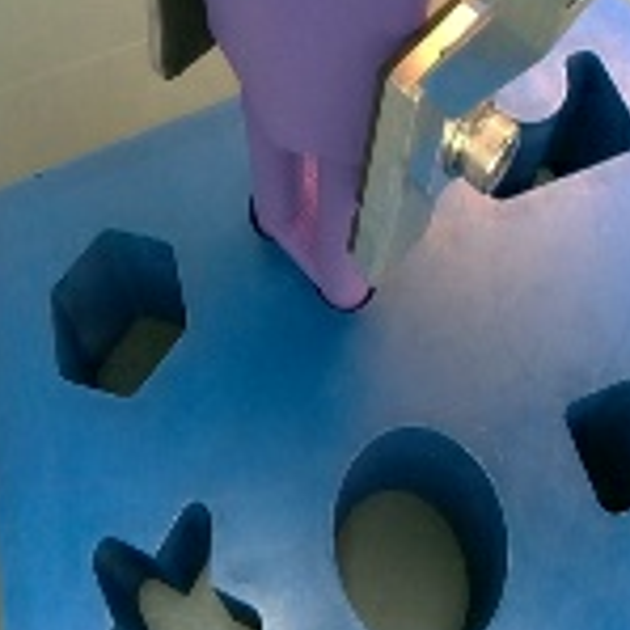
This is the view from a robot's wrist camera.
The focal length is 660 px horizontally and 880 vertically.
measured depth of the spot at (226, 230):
0.208 m
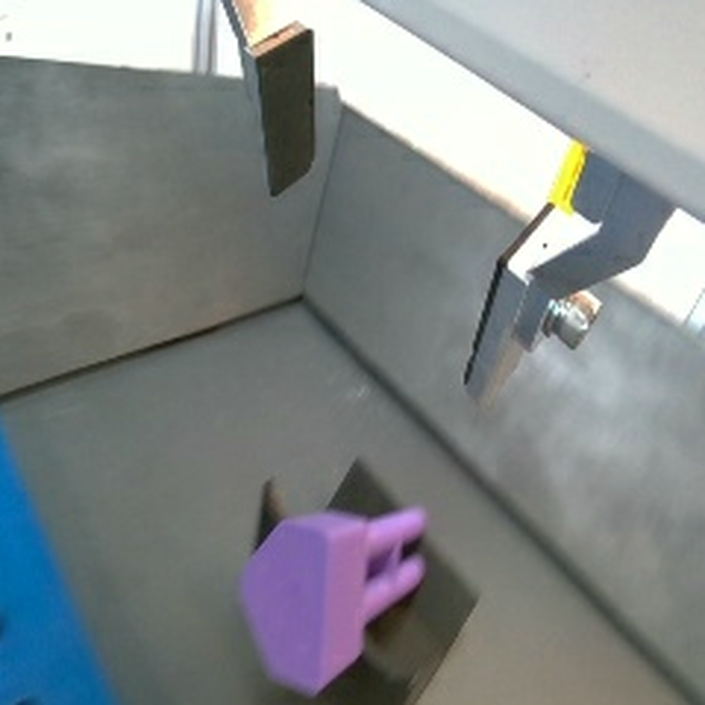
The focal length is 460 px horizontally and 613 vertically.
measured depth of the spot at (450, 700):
0.306 m
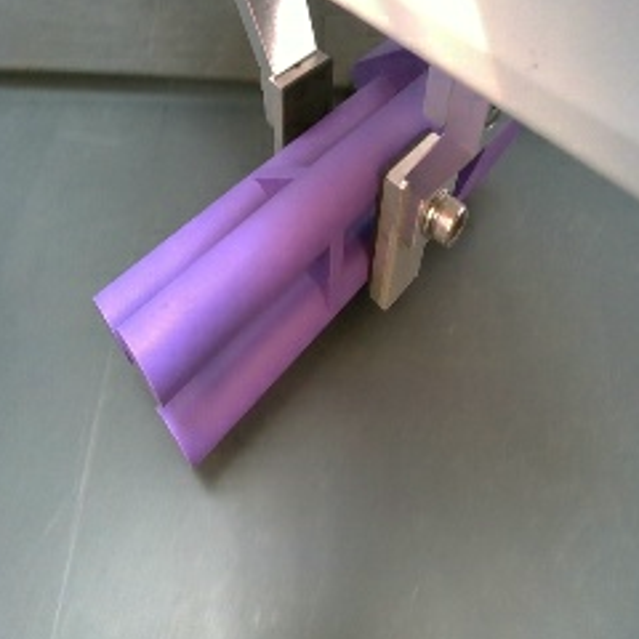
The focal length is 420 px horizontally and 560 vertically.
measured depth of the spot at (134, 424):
0.128 m
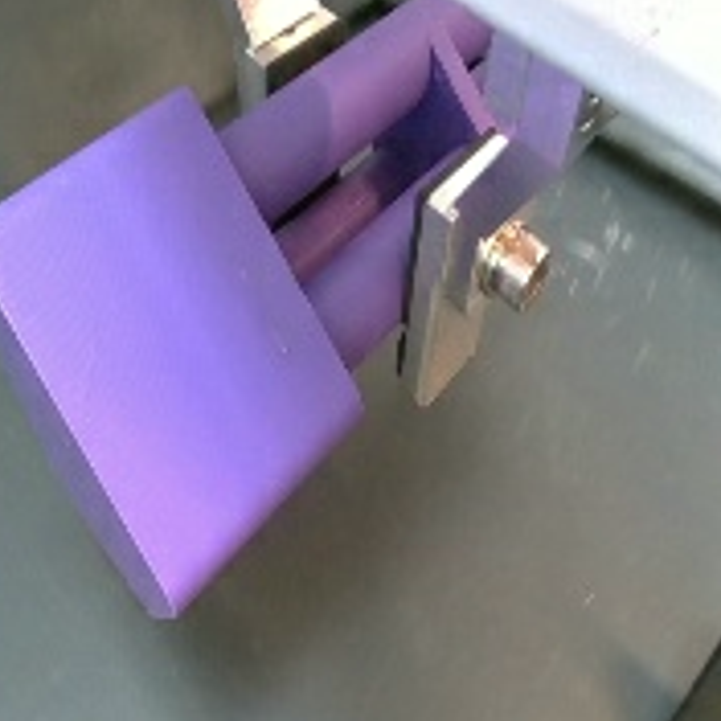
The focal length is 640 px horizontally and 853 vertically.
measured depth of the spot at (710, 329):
0.218 m
